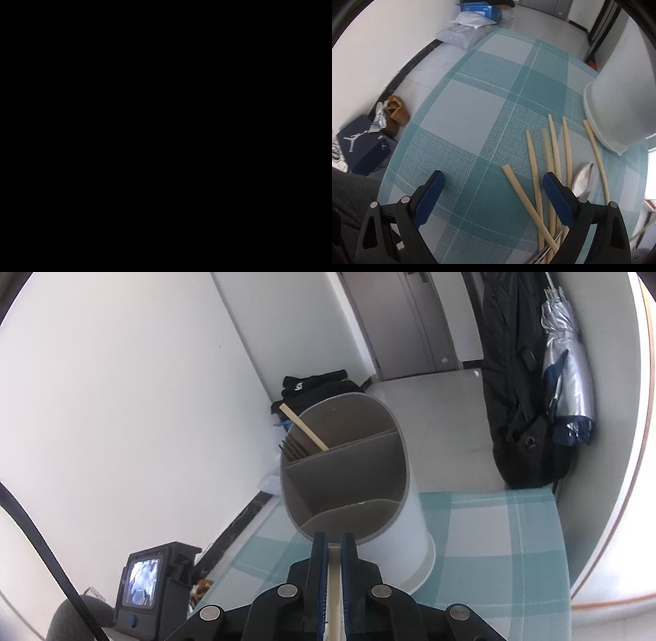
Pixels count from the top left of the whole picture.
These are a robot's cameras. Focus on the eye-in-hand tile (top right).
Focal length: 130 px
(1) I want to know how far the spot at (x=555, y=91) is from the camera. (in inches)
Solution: 6.0 inches.
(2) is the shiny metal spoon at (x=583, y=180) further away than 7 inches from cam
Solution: Nope.
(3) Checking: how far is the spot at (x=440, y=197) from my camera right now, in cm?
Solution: 10.3 centimetres.
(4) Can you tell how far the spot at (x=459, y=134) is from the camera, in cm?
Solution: 12.6 centimetres.
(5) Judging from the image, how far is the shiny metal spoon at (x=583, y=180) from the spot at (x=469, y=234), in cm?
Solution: 13.4 centimetres.
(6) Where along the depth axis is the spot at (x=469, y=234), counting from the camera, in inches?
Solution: 3.6 inches.
